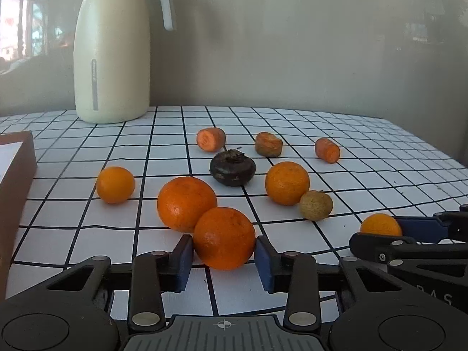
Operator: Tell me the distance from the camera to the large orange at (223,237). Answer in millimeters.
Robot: 136 mm
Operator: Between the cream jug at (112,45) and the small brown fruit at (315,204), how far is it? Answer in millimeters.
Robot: 350 mm
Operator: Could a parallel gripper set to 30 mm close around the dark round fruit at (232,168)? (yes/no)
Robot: No
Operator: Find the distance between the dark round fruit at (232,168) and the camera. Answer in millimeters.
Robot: 247 mm
